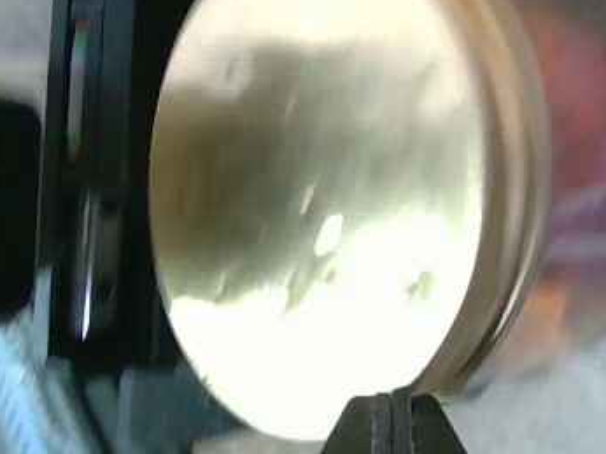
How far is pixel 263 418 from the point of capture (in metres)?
0.113

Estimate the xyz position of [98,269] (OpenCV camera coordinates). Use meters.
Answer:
(-0.048, 0.010, 0.169)

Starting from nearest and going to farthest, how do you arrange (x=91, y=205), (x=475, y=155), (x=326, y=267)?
1. (x=475, y=155)
2. (x=326, y=267)
3. (x=91, y=205)

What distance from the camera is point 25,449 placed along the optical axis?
0.367 metres

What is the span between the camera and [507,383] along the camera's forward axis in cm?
15.4

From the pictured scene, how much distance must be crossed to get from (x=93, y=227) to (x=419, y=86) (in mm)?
103

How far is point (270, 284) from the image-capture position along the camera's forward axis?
0.112m

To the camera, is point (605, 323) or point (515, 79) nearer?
point (515, 79)

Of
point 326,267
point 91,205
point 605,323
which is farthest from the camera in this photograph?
point 91,205

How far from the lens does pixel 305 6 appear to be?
0.104 metres

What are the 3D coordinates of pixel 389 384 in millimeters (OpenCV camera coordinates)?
(12, 21, 93)

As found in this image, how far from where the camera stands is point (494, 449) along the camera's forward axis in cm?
15.6

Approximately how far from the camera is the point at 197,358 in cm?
12.6

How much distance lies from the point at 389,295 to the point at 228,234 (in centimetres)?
3.7

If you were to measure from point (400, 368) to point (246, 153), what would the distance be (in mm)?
45

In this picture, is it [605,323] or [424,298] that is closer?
[424,298]

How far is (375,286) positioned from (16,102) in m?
0.078

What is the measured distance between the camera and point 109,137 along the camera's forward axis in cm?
16.0

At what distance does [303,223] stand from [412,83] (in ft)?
0.094

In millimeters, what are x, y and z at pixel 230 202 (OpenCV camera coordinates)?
(-12, -4, 119)

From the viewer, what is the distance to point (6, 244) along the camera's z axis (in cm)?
13.1

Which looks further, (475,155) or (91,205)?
(91,205)

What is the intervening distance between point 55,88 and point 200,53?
5.8 cm
